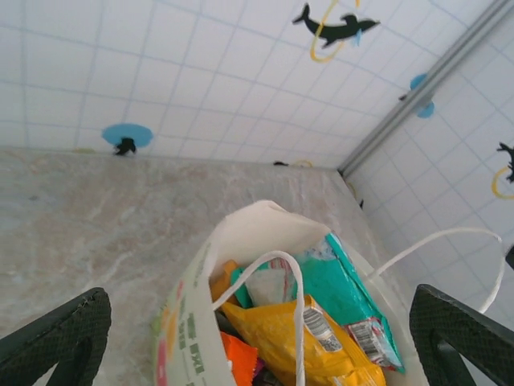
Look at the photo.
[INFO] gap fingertips the white bag seen at 189,353: 0.167 m
